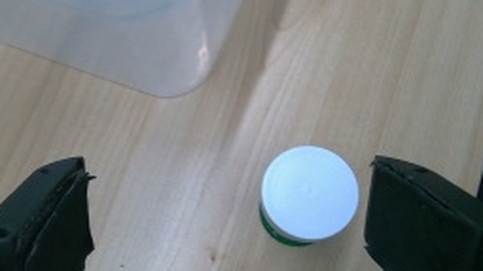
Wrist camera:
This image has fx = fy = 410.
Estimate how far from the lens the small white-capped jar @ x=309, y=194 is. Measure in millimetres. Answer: 170 millimetres, roughly.
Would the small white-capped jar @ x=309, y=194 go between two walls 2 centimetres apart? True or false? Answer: False
